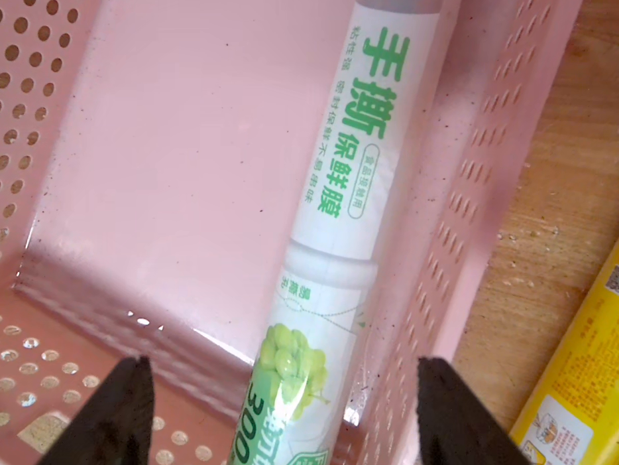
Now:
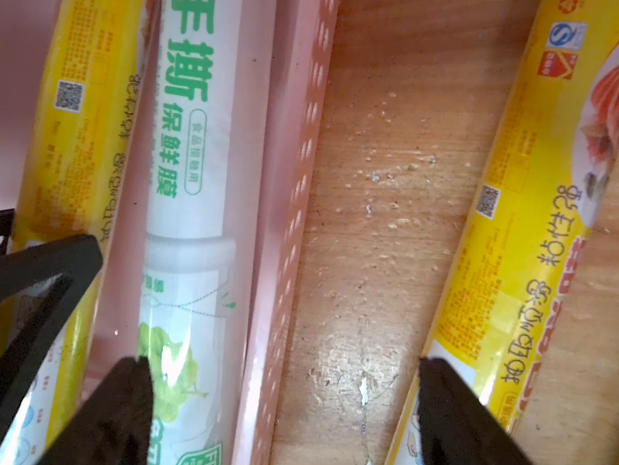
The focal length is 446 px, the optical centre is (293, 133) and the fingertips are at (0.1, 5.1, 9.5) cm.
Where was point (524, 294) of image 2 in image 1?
out of view
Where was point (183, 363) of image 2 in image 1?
[314, 369]
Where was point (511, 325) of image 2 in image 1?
out of view
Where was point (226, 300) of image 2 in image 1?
[360, 319]
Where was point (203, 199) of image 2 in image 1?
[361, 224]
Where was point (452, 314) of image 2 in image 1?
[572, 376]
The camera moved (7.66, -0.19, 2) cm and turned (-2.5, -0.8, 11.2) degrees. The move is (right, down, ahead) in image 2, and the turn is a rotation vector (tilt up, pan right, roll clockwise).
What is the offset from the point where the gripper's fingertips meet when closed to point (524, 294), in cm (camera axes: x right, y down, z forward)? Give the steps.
Match in image 1: out of view, so can't triangulate
Depth ≈ 15.7 cm
Right of the camera ≈ 8.2 cm
Down from the camera ≈ 5.3 cm
From the fingertips = (right, down, depth) − fingertips = (8.2, 5.3, 15.7) − (0.1, 5.1, 9.5) = (8.1, 0.2, 6.2) cm
Between the fingers? no
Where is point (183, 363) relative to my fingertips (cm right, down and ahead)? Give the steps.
Match in image 1: (314, 369)
Lens distortion: small
Without the rotation = (314, 369) rotated by (2.5, 0.8, -11.2) degrees = (362, 336)
Parallax in x = 362 − 183 = 179 px
Pixels from centre = 362 − 293 = 69 px
Depth = (focal length × move right − pixels from centre × move ahead) ÷ parallax = (446 × 7.66 − 69 × 2) ÷ 179 = (3416.36 − 138) ÷ 179 = 3278.36 ÷ 179 = 18.3 cm
Right of the camera ≈ -4.5 cm
Down from the camera ≈ 8.8 cm
From the fingertips = (right, down, depth) − fingertips = (-4.5, 8.8, 18.3) − (0.1, 5.1, 9.5) = (-4.6, 3.7, 8.8) cm
Between the fingers? no
